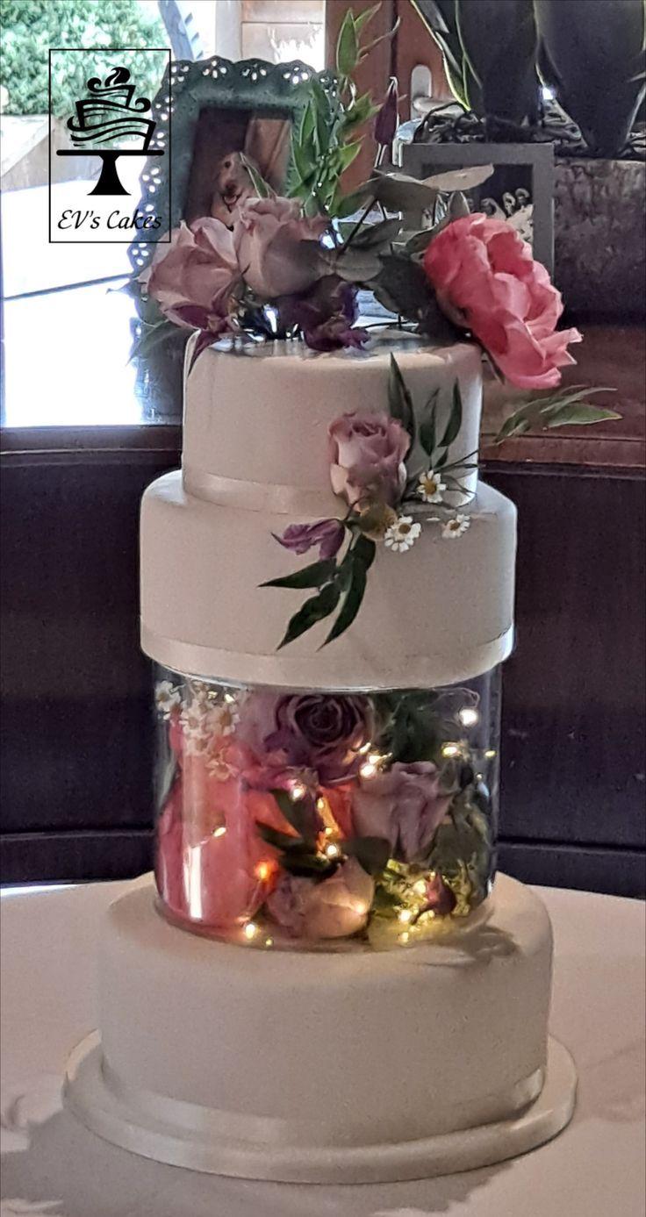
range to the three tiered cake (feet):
5
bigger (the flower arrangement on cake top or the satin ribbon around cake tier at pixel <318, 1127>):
flower arrangement on cake top
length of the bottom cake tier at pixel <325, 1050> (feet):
1
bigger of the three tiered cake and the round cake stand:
three tiered cake
